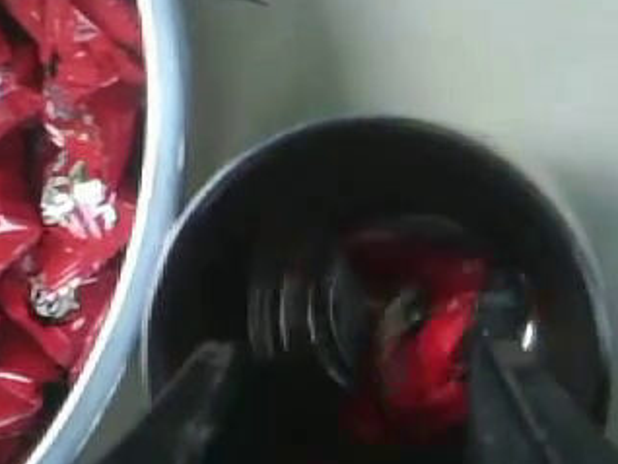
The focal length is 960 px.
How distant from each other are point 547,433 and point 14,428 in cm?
15.0

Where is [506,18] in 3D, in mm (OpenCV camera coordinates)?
(43, -47, 205)

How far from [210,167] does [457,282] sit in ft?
0.251

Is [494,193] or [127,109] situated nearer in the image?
[494,193]

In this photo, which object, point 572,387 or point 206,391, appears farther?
point 572,387

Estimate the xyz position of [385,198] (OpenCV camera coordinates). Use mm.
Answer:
(13, -5, 156)

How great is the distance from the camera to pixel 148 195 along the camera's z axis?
0.182 meters

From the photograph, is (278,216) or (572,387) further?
(278,216)

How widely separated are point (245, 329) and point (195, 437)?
0.062m

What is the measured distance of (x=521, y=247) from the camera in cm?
14.5

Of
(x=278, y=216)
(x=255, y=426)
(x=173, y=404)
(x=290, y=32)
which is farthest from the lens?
(x=290, y=32)

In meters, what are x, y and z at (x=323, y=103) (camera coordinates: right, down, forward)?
(0.003, -0.029, 0.215)

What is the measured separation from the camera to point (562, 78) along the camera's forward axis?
202mm

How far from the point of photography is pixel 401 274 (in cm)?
17.1

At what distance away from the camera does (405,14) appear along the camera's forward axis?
8.28 inches

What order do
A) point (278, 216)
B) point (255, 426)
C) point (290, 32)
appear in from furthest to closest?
point (290, 32) > point (278, 216) > point (255, 426)

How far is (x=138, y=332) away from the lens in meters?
0.185

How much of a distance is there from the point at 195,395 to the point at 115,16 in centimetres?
12.8

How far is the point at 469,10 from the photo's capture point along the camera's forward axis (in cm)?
20.7

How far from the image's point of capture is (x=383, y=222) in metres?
0.163

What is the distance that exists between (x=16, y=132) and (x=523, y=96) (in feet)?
0.364

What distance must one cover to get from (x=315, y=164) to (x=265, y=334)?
31 mm

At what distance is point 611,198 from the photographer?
0.200 meters
